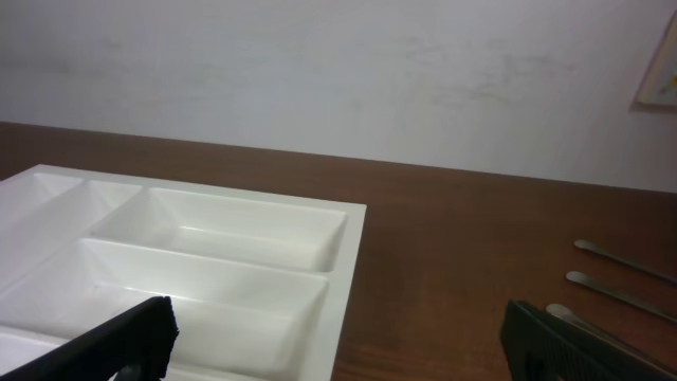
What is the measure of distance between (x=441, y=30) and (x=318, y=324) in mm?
469

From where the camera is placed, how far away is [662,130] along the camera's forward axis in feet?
1.722

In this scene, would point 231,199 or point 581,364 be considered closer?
point 581,364

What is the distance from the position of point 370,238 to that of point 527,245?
193 millimetres

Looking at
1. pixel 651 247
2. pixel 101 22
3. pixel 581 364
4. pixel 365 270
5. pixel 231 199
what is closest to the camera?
pixel 581 364

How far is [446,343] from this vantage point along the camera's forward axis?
0.951 ft

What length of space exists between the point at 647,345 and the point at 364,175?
0.389 m

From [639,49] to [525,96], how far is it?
0.153 meters

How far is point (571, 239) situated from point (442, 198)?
0.169 m

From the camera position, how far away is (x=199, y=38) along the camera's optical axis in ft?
1.936

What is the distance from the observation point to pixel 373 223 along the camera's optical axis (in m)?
0.445

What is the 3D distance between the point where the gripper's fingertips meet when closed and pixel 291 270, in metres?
0.206

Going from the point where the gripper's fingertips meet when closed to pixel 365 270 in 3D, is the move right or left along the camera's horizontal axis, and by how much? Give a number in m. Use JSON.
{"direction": "right", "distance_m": 0.032}

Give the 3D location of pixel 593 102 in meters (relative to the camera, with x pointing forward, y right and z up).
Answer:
(0.525, 0.399, 0.134)

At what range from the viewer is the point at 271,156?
624 mm

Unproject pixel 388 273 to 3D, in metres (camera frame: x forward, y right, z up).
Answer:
(0.364, 0.057, -0.089)

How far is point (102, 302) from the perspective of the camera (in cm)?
31.4

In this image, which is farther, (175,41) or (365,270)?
(175,41)

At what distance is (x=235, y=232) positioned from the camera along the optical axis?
41.1 cm

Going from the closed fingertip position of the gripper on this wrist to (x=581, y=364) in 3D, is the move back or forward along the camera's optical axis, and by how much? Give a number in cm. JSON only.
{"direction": "back", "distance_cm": 3.0}

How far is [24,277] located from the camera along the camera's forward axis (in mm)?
286

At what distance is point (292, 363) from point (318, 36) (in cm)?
48.1

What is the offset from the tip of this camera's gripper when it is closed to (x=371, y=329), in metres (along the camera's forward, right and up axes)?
(0.205, 0.032, -0.088)

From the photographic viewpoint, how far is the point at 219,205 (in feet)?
1.320

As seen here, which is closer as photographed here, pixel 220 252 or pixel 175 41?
pixel 220 252

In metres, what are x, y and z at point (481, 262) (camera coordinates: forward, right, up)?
(0.384, 0.165, -0.083)

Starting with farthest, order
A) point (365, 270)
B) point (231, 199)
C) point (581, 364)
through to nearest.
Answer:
1. point (231, 199)
2. point (365, 270)
3. point (581, 364)
